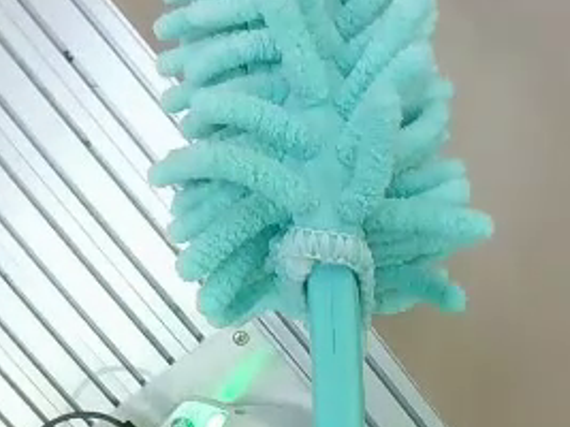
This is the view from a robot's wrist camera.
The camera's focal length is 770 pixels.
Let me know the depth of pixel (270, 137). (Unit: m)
0.146 meters.
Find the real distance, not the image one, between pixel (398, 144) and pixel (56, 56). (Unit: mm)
434 millimeters.
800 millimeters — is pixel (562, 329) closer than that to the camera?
Yes.
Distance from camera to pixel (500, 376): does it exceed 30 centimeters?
Yes.
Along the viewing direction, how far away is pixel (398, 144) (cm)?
15.0 centimeters.
